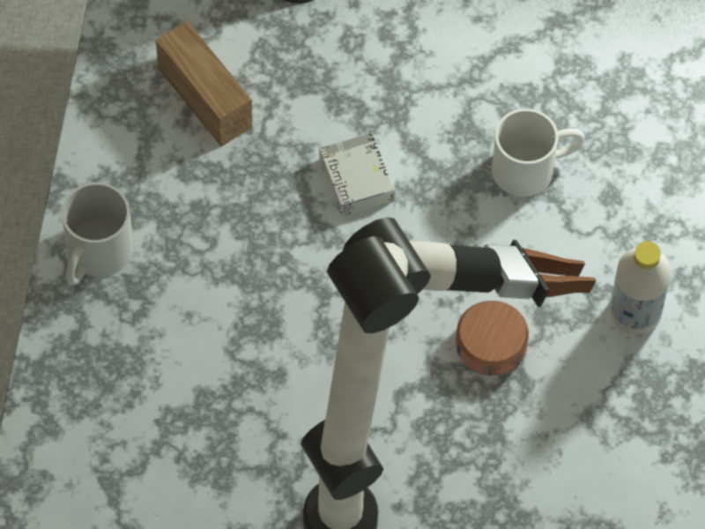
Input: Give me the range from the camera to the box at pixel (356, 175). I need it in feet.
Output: ~12.6 ft
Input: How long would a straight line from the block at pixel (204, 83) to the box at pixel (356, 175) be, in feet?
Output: ~0.7 ft
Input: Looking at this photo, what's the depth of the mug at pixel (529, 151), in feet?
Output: ~12.7 ft
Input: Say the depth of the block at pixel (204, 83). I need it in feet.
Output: ~12.6 ft
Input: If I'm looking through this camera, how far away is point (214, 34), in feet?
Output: ~13.0 ft
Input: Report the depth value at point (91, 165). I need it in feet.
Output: ~12.7 ft
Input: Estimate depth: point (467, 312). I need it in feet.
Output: ~12.3 ft
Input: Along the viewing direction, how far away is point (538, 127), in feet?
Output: ~12.6 ft
